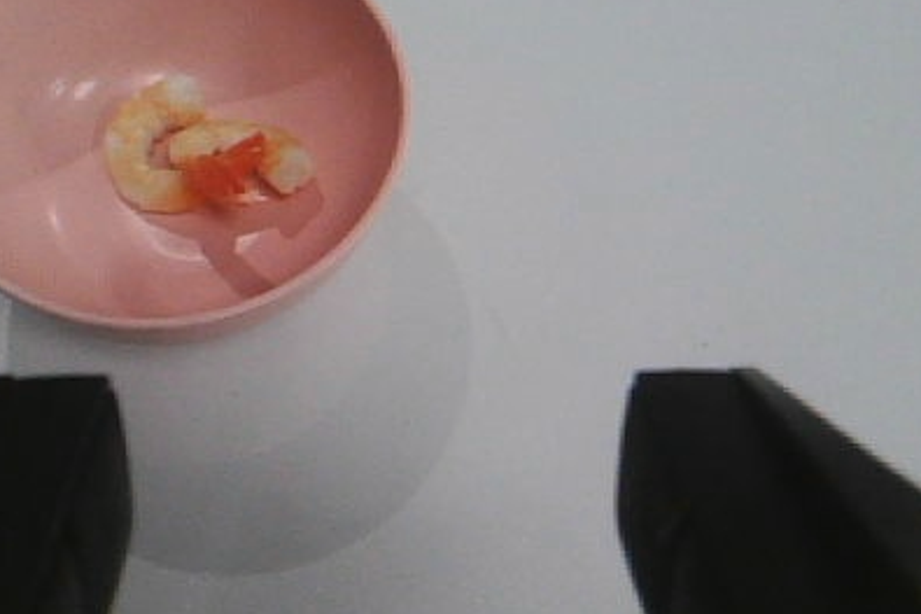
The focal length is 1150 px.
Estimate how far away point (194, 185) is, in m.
0.34
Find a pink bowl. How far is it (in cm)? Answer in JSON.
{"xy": [124, 5], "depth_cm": 35.6}
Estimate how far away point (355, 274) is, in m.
0.35
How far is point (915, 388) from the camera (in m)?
0.34
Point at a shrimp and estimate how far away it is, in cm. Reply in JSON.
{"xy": [171, 103], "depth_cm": 35.7}
